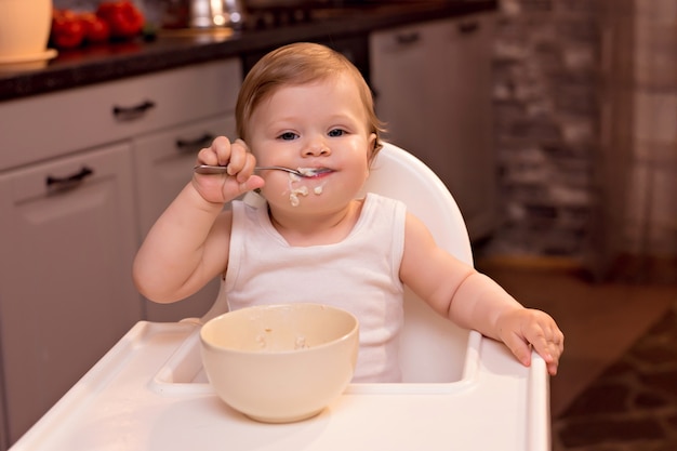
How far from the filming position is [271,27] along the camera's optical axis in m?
2.86

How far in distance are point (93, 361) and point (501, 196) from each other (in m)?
2.15

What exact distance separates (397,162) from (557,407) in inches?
59.7

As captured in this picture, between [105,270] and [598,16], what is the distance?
2.13 m

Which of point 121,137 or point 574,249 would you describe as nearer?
point 121,137

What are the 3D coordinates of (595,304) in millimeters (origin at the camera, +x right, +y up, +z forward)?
(886, -272, 3516)

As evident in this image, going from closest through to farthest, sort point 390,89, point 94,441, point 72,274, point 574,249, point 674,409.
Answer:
point 94,441, point 72,274, point 674,409, point 390,89, point 574,249

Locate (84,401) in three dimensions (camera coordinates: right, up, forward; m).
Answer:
(-0.26, -0.18, 1.03)

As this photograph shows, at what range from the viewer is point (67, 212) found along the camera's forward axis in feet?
7.14

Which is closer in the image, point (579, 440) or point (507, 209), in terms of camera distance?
point (579, 440)

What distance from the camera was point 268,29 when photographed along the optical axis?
2.78m

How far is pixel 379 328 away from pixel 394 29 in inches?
79.8

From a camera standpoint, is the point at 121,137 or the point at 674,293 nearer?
the point at 121,137

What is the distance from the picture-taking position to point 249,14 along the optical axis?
3639 millimetres

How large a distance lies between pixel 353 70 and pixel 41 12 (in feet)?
4.17

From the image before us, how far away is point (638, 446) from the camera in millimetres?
2525

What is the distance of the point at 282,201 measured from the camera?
1219 millimetres

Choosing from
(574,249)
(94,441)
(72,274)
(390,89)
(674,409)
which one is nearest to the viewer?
(94,441)

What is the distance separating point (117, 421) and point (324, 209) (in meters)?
0.39

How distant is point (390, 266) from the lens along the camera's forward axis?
1.34m

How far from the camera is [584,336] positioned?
10.6 ft

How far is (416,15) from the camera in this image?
3342 mm

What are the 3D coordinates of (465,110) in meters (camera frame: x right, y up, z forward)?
(0.47, 0.42, 3.78)
